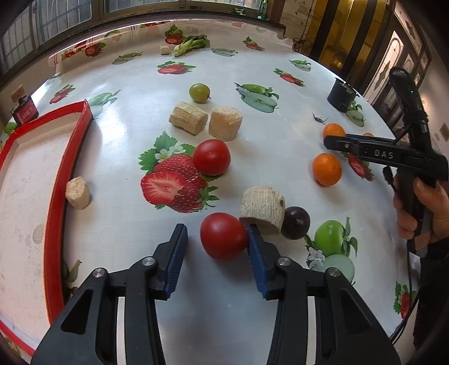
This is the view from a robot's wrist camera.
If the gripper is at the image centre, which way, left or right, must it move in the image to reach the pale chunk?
Left

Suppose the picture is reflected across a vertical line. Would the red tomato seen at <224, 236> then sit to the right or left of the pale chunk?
Left

